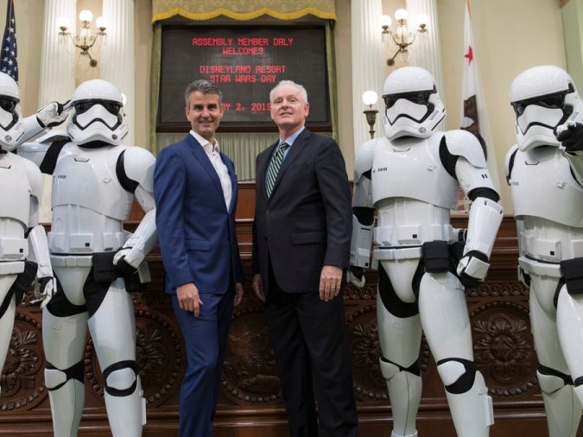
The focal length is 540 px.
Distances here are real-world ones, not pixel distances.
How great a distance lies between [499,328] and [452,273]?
3.47 ft

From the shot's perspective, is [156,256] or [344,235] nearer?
[344,235]

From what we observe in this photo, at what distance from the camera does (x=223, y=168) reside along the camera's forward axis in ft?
8.23

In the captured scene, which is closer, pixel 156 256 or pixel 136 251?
pixel 136 251

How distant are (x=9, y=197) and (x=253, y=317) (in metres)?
1.48

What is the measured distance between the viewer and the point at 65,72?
7.78 m

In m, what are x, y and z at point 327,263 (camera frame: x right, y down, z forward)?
(0.15, 0.19, 2.25)

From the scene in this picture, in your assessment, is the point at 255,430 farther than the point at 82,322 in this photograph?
Yes

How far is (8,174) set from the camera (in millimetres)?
2214

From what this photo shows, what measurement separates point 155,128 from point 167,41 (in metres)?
1.45

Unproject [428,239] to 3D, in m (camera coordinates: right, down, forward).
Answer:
(0.60, 0.09, 2.37)

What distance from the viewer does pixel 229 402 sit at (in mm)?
3048

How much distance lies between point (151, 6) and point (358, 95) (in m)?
3.75

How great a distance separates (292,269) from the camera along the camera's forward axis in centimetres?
230

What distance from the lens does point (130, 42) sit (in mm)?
8199

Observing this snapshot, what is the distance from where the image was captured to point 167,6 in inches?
332

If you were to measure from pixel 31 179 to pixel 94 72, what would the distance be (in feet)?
20.9

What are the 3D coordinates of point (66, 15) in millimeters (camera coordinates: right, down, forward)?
(-3369, -3051, 7918)

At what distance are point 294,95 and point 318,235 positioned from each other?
67 centimetres

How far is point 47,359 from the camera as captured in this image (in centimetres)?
241

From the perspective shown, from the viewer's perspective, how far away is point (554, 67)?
2.33 m
